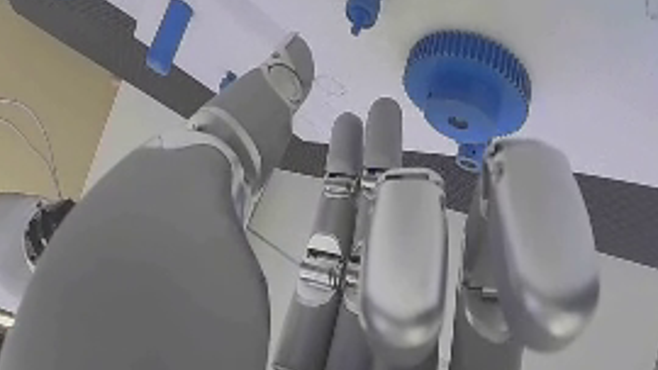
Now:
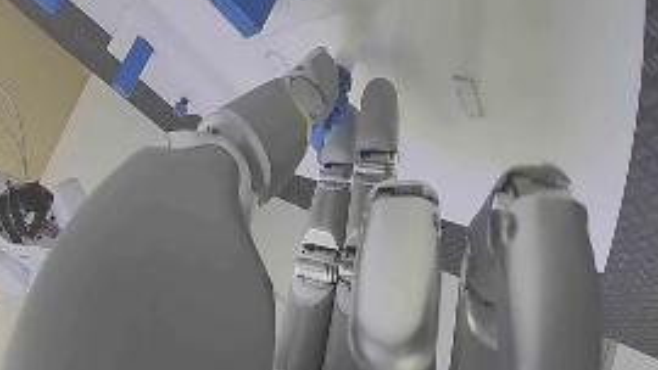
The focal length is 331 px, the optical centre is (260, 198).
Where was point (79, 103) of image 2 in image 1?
[110, 116]
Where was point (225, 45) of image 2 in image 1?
out of view
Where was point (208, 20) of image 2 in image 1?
out of view
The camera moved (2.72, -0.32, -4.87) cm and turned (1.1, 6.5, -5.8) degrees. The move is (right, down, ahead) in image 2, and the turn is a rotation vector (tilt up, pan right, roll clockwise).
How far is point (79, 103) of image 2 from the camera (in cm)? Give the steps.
Match in image 1: (110, 116)
Lens distortion: too large to triangulate
Depth by eye ~ 170.2 cm
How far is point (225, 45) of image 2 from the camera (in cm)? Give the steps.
Match in image 1: out of view, so can't triangulate
Depth by eye ~ 19.1 cm
